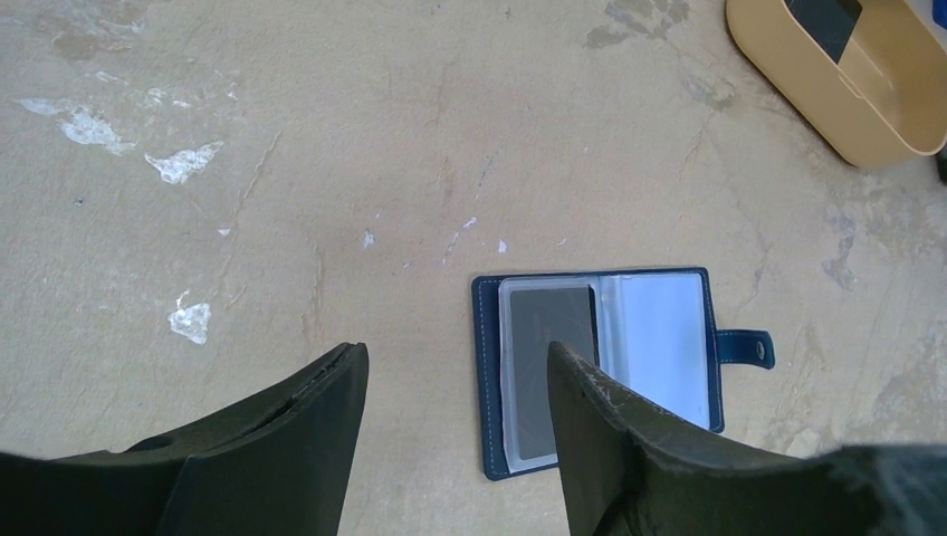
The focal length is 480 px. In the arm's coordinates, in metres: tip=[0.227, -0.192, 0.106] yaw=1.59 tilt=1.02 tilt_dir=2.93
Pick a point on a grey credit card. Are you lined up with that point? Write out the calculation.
Grey credit card: at (551, 312)
Going straight down, the gripper lands at: (396, 350)
Gap right in the picture ≈ 0.079 m
Gap up in the picture ≈ 0.019 m
Picture right, in the arm's axes = (cos(yaw), sin(yaw)) = (cos(1.59), sin(1.59)) = (-0.019, 1.000)
Picture up, in the arm's axes = (-sin(yaw), cos(yaw)) = (-1.000, -0.019)
Move = gap right · picture right + gap up · picture up = 0.079 · (-0.019, 1.000) + 0.019 · (-1.000, -0.019) = (-0.021, 0.079) m
Goal = tip + move = (0.227, -0.192) + (-0.021, 0.079) = (0.206, -0.113) m
Length of the move = √((-0.021)² + 0.079²) = 0.082 m
Lined up (within 0.02 m)? 0.082 ≥ 0.02, so no
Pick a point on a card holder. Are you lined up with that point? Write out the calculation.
Card holder: at (639, 326)
Going straight down, the gripper lands at: (396, 350)
Gap right in the picture ≈ 0.136 m
Gap up in the picture ≈ 0.012 m
Picture right, in the arm's axes = (cos(yaw), sin(yaw)) = (cos(1.59), sin(1.59)) = (-0.019, 1.000)
Picture up, in the arm's axes = (-sin(yaw), cos(yaw)) = (-1.000, -0.019)
Move = gap right · picture right + gap up · picture up = 0.136 · (-0.019, 1.000) + 0.012 · (-1.000, -0.019) = (-0.015, 0.136) m
Goal = tip + move = (0.227, -0.192) + (-0.015, 0.136) = (0.212, -0.056) m
Length of the move = √((-0.015)² + 0.136²) = 0.137 m
Lined up (within 0.02 m)? 0.137 ≥ 0.02, so no
